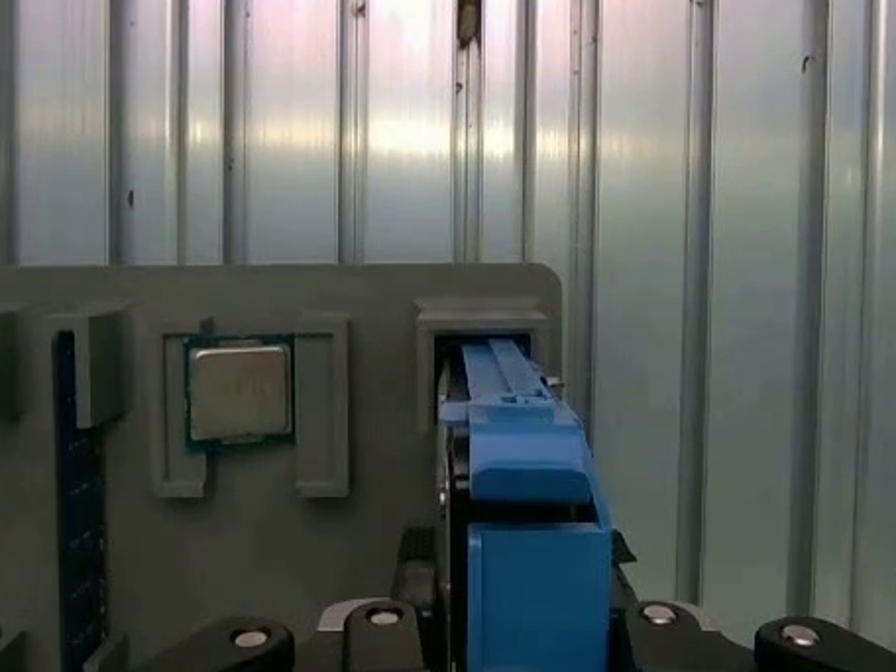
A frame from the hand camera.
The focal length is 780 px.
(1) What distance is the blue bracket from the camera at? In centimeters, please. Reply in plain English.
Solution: The blue bracket appears at a camera distance of 11.4 cm.
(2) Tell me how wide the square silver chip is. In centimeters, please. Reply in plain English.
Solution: The estimated width of the square silver chip is 3.2 cm.
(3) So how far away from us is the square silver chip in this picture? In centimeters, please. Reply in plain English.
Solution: From where the picture was taken, the square silver chip is about 25.3 cm away.
